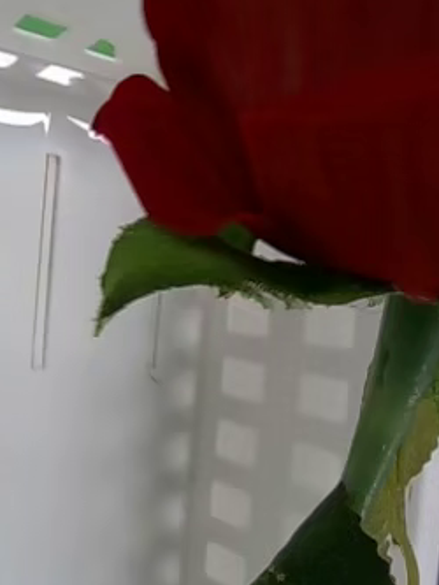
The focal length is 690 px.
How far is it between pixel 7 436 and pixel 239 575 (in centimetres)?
10.5

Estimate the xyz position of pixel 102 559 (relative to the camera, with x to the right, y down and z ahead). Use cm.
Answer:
(-4.3, 9.9, 25.0)

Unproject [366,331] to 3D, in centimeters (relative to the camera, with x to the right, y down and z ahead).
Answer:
(4.9, 1.3, 23.1)

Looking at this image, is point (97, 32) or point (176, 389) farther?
point (176, 389)

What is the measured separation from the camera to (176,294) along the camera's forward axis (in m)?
0.273

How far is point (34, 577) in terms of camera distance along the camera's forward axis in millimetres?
235

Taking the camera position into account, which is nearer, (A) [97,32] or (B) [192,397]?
(A) [97,32]

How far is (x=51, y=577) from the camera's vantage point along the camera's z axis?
0.782ft

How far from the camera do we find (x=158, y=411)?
0.873ft

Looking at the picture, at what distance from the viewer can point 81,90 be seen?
0.239m

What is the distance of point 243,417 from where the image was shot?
264mm

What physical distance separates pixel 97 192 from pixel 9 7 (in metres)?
0.072

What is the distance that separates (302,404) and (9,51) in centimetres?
15.3

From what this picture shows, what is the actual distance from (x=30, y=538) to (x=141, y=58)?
0.542ft

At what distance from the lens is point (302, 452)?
0.806 feet

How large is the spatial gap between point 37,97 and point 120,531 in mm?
157

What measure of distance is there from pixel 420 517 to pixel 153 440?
10.2cm

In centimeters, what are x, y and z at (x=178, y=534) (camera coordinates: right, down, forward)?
(-1.6, 9.6, 26.9)

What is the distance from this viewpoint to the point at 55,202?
237 millimetres

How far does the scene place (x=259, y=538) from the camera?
26.0 centimetres
